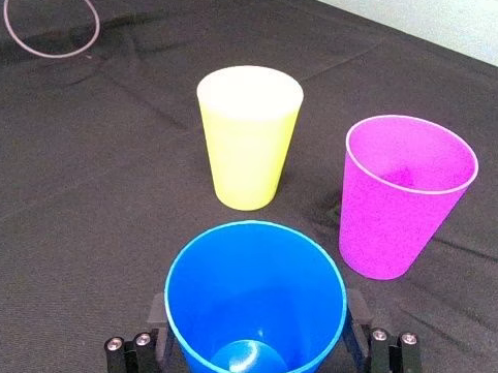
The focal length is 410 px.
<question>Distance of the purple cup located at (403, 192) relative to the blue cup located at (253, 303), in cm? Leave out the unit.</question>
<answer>8.5</answer>
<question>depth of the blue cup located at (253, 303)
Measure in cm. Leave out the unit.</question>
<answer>18.8</answer>
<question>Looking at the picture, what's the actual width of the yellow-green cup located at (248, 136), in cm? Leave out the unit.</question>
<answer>5.6</answer>
